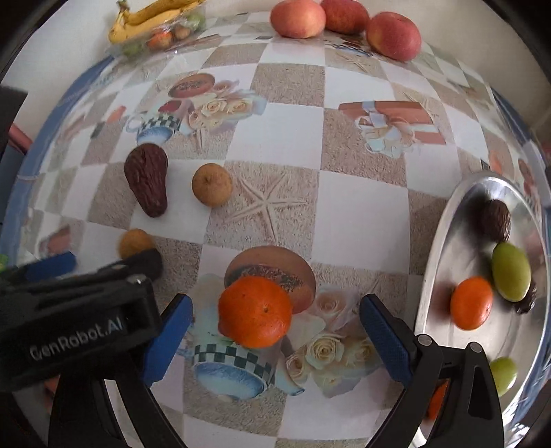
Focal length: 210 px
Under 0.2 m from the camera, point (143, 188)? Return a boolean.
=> True
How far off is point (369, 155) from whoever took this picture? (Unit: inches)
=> About 5.4 in.
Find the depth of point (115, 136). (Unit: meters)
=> I'd say 0.161 m.
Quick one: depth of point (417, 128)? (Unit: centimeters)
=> Point (417, 128) sits about 13.7 cm away.
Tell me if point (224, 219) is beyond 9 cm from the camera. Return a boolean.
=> True
